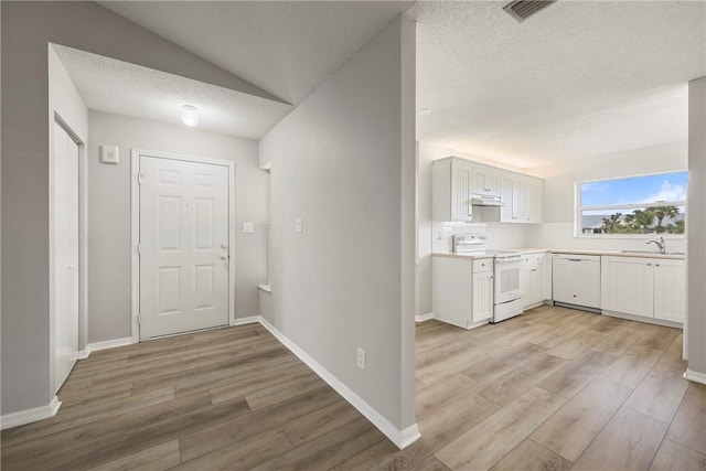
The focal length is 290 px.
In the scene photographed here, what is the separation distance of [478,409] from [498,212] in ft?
11.0

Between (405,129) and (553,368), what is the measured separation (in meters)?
2.48

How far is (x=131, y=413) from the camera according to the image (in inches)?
78.0

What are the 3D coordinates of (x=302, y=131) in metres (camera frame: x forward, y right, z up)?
(2.79, -0.48, 0.98)

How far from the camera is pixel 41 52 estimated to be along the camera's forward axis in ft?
6.22

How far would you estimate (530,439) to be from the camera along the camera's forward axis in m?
1.71

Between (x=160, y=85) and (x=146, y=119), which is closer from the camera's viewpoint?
(x=160, y=85)

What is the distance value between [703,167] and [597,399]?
203cm

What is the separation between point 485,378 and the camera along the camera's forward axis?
2.42 m

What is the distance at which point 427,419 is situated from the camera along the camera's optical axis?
1904 mm

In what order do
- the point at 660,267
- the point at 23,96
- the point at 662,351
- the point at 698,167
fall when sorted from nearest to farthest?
1. the point at 23,96
2. the point at 698,167
3. the point at 662,351
4. the point at 660,267

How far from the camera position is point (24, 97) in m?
1.86

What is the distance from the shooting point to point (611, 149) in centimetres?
435

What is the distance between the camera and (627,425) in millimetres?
1839

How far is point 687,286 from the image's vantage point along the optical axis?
2.45 meters

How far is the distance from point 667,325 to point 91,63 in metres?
6.57

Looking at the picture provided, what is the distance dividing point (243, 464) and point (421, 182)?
11.6 ft

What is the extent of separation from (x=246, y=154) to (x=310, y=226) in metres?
1.82

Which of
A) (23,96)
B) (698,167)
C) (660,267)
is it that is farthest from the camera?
(660,267)

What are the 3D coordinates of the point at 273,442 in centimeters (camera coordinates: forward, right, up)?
(170, -46, -120)

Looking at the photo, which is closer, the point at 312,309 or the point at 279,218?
the point at 312,309

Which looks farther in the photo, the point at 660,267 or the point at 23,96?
the point at 660,267

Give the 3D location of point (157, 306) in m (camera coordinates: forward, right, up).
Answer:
(3.27, -2.18, -0.79)
